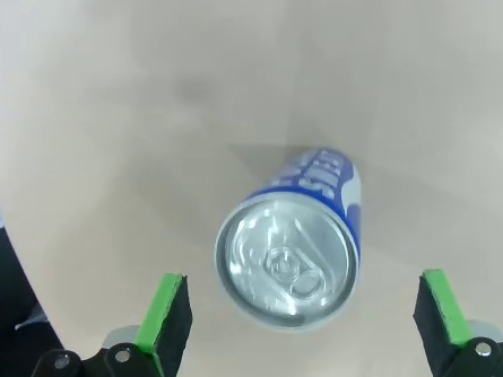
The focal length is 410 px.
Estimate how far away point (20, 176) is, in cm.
31.9
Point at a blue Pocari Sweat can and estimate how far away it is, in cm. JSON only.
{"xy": [287, 245], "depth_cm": 14.1}
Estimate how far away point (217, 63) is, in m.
0.266
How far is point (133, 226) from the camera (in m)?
0.300
